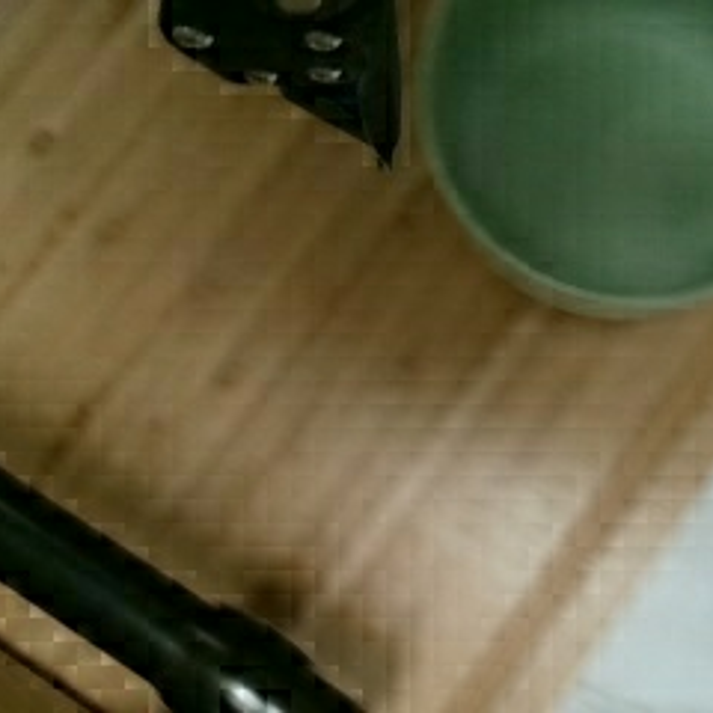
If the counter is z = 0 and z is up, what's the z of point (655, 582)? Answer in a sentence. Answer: It's 0mm up.
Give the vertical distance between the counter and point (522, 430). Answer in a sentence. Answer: Its height is 16mm.
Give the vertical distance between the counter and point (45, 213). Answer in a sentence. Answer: It's 17mm up.
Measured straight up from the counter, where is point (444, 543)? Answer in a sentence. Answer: It's 16mm up.
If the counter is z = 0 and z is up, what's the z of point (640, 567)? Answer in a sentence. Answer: Its height is 16mm.
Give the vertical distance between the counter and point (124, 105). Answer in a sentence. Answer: It's 16mm up.
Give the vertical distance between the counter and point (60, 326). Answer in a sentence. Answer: It's 18mm up.
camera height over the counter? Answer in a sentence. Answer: It's 305mm up.
